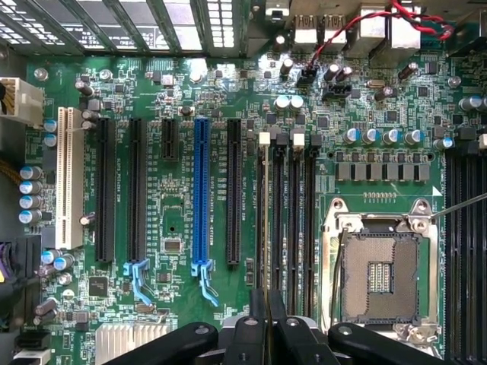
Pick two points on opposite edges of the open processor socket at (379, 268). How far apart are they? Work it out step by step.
Physical size ≈ 5.8 cm
Edge pixels: (378, 323), (380, 234)
Size in pixels = √((380 - 378)² + (323 - 234)²) = 89 px
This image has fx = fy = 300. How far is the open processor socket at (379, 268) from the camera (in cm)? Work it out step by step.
Depth = focal length × physical size / size in pixels = 300 × 5.8 / 89 = 19.6 cm
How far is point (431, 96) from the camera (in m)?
0.198
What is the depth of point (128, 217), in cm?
18.7
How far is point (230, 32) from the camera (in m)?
0.166
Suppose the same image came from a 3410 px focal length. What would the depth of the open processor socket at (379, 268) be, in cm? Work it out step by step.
Depth = focal length × physical size / size in pixels = 3410 × 5.8 / 89 = 222.2 cm
